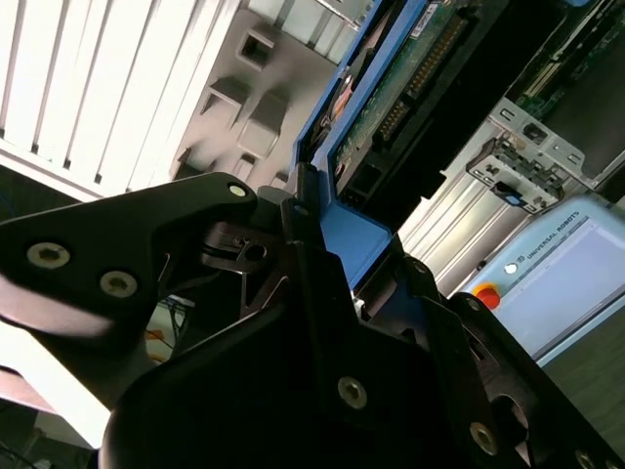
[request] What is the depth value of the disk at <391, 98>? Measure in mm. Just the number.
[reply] 126
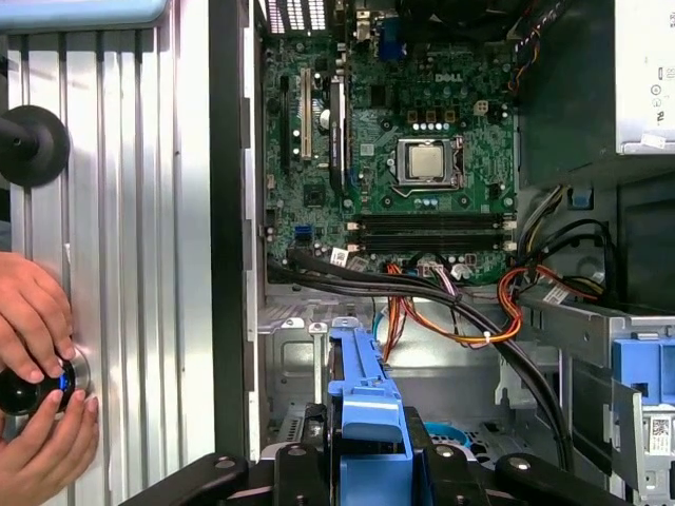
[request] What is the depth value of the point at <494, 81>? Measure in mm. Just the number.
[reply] 409
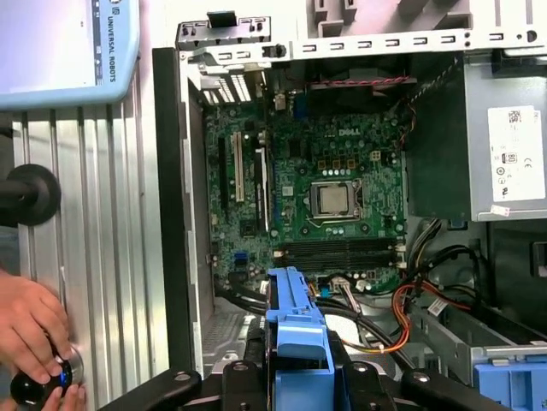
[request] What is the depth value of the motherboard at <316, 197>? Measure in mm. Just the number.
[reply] 426
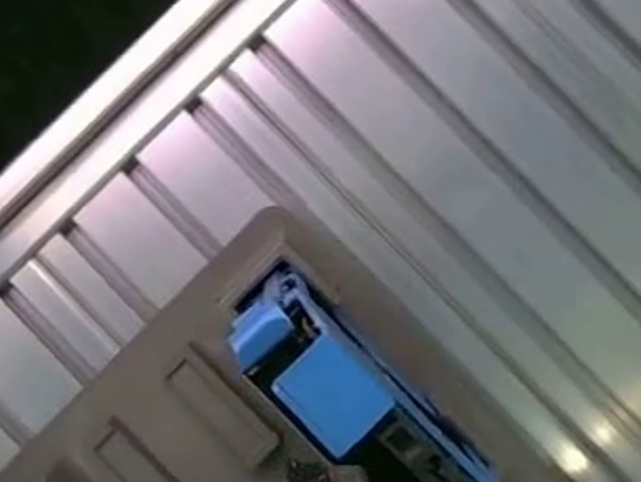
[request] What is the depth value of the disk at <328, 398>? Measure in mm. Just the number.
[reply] 220
